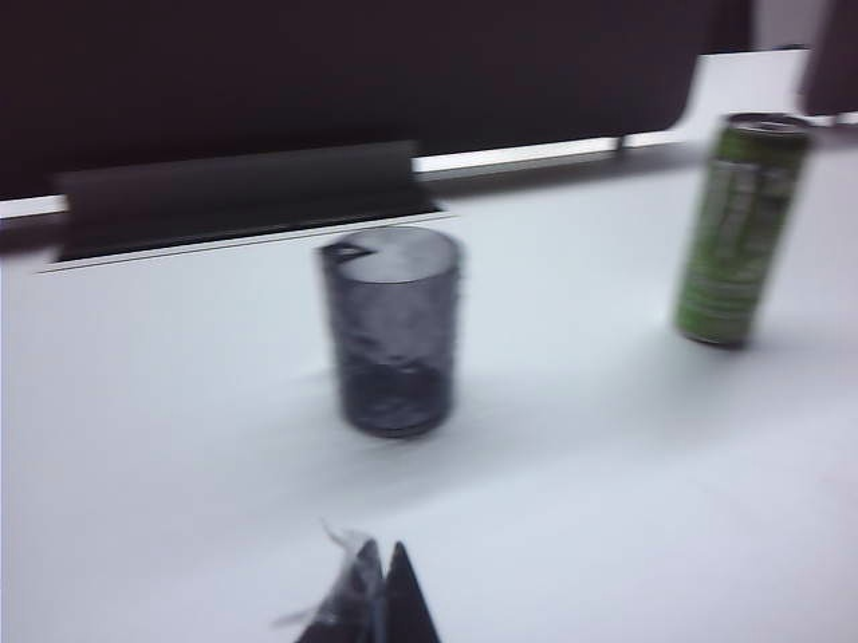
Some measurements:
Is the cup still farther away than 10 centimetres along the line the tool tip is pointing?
yes
